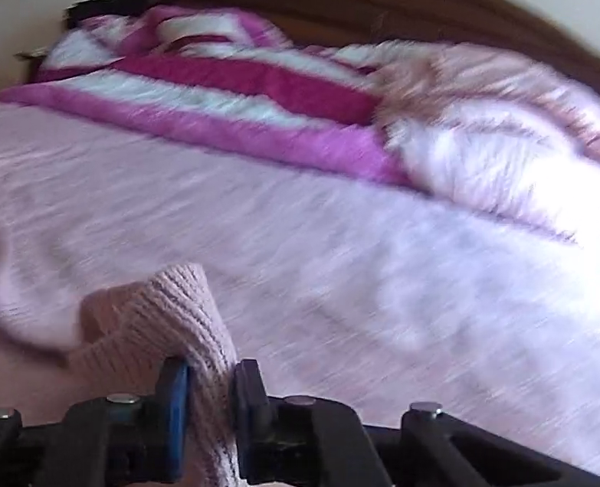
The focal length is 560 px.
nearer the camera? pixel (427, 289) or pixel (49, 89)
Pixel (427, 289).
quick q: pixel (576, 416) farther from cam than pixel (307, 73)? Yes or no?
No.
Pixel (339, 391) is how far from the camera?
Around 36.5 centimeters.
Camera distance of pixel (331, 390)?
Around 36.4 centimeters.
Please tell me the depth of pixel (557, 429) as seen from the camera.
Around 38.9 centimeters.
So how far is pixel (49, 89) from pixel (307, 73)?
Around 72.7 centimeters.
